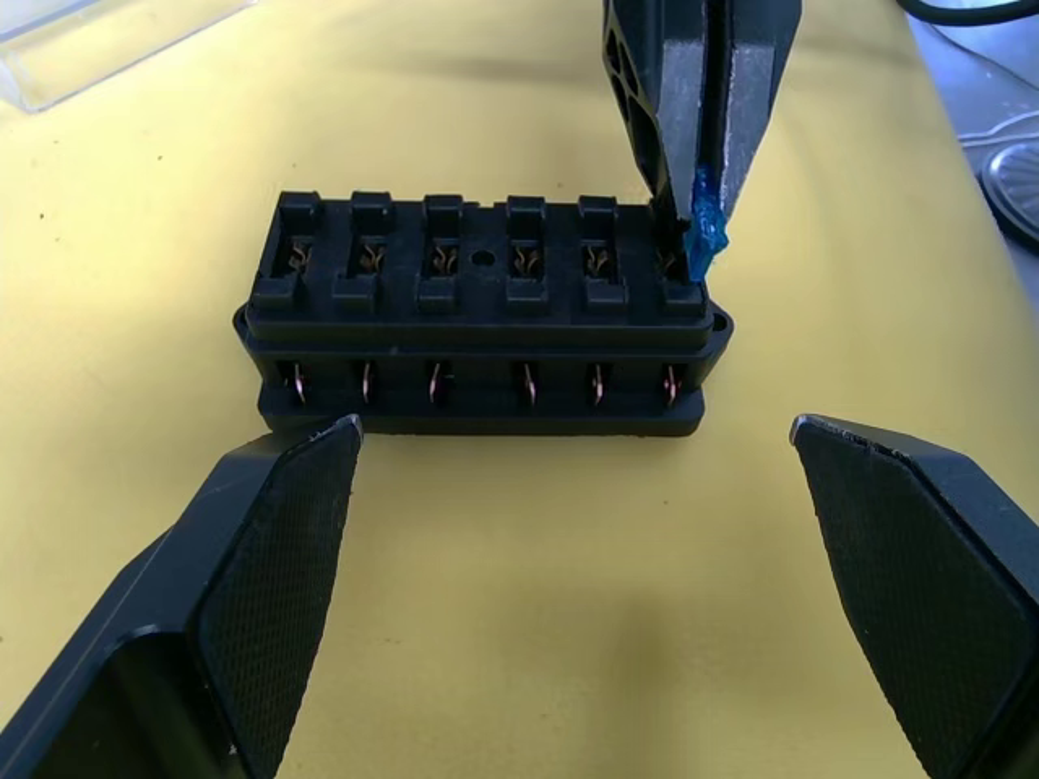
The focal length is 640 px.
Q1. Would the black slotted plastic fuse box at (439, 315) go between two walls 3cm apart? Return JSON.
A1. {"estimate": false}

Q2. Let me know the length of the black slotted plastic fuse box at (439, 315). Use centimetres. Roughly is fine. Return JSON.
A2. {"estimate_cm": 10}

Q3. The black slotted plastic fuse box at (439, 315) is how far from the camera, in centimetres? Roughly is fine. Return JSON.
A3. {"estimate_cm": 12}

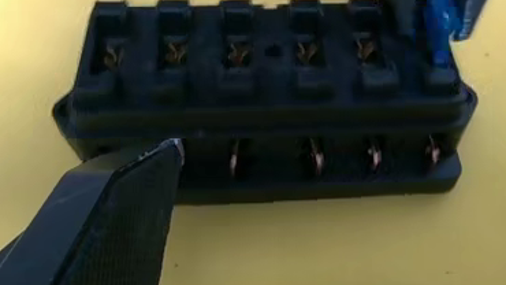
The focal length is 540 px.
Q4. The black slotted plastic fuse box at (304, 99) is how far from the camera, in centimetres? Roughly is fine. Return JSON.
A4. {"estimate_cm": 12}

